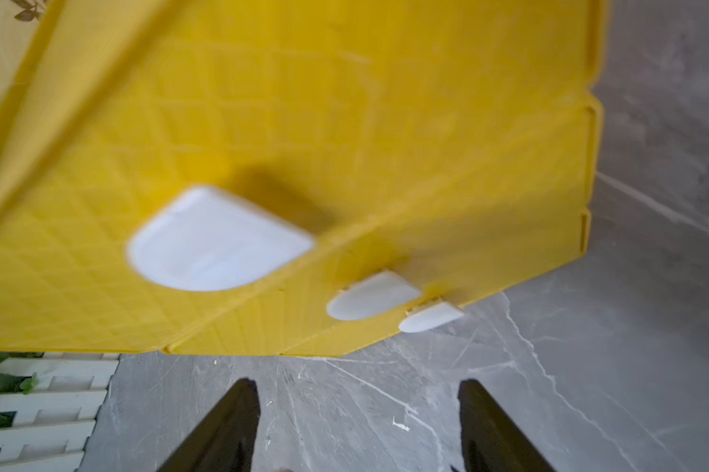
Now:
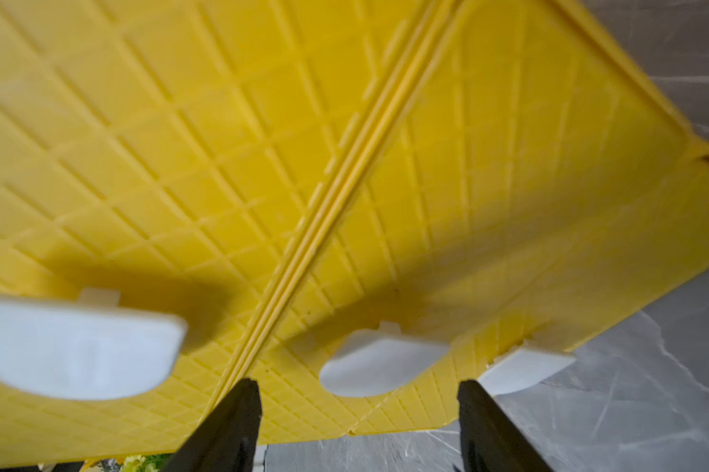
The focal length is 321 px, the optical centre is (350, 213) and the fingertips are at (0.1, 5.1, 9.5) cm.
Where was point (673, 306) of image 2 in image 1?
[519, 292]
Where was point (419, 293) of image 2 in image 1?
[412, 255]
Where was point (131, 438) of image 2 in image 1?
[113, 334]
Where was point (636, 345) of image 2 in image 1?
[493, 311]
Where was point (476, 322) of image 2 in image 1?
[432, 282]
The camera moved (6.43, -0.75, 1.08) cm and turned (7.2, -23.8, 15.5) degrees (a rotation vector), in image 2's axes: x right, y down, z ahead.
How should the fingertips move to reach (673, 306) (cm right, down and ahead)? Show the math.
In image 1: (519, 292)
Lens distortion: small
With the camera's turn undone = (519, 292) rotated by (-7.2, 23.8, -15.5) degrees = (802, 286)
Shift in x = 802 - 673 = 129 px
Pixels from centre = 802 - 350 = 452 px
Depth = (focal length * move right - pixels from centre * move ahead) / shift = (321 * 6.43 - 452 * 1.08) / 129 = (2064.03 - 488.16) / 129 = 1575.87 / 129 = 12.2 cm
Right of the camera: about 12.3 cm
Down from the camera: about 3.3 cm
From the fingertips = (right, down, depth) - fingertips = (12.3, 3.3, 12.2) - (0.1, 5.1, 9.5) = (12.2, -1.8, 2.7) cm
Would the fingertips close on that exact spot? no
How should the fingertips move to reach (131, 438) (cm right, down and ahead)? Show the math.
In image 1: (113, 334)
Lens distortion: small
With the camera's turn undone = (113, 334) rotated by (-7.2, 23.8, -15.5) degrees = (308, 395)
Shift in x = 308 - 131 = 177 px
Pixels from centre = 308 - 350 = -42 px
Depth = (focal length * move right - pixels from centre * move ahead) / shift = (321 * 6.43 - (-42) * 1.08) / 177 = (2064.03 - (-45.36)) / 177 = 2109.39 / 177 = 11.9 cm
Right of the camera: about -8.2 cm
Down from the camera: about 7.8 cm
From the fingertips = (right, down, depth) - fingertips = (-8.2, 7.8, 11.9) - (0.1, 5.1, 9.5) = (-8.3, 2.7, 2.4) cm
Would the fingertips close on that exact spot? no
